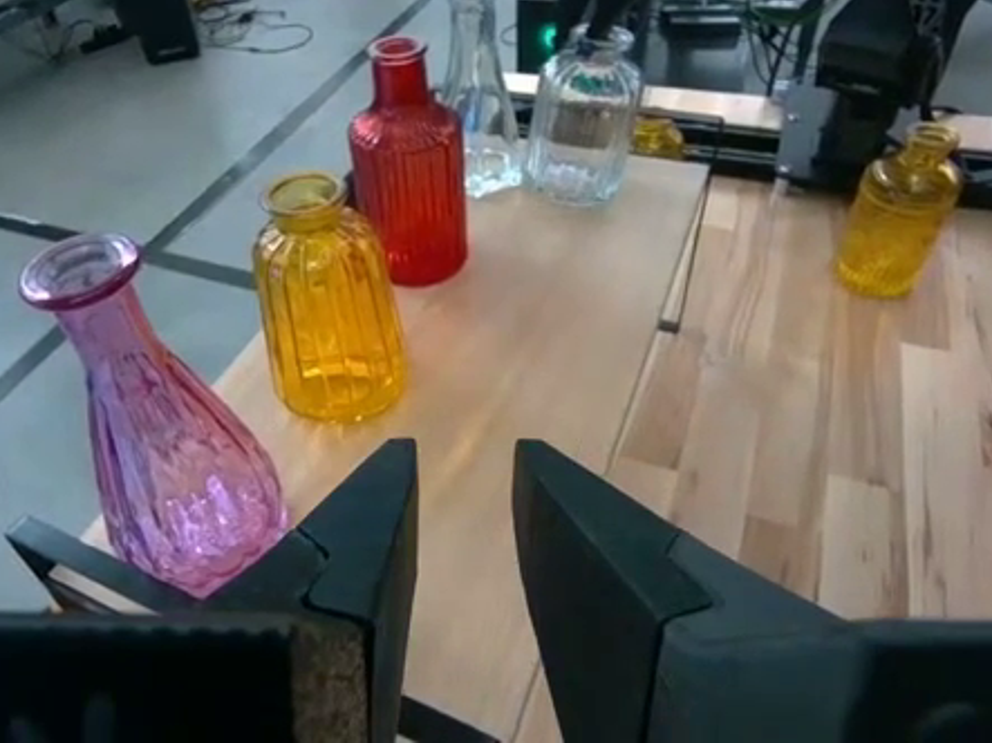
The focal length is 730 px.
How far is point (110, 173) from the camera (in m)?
2.749
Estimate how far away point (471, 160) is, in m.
0.473
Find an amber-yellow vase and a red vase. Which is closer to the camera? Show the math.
Amber-yellow vase: at (321, 274), depth: about 29.5 cm
Red vase: at (406, 135), depth: about 35.6 cm
Comparison: 29.5 < 35.6
Closer: amber-yellow vase
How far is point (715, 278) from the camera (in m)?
0.618
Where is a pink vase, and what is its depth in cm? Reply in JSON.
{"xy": [195, 515], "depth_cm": 25.3}
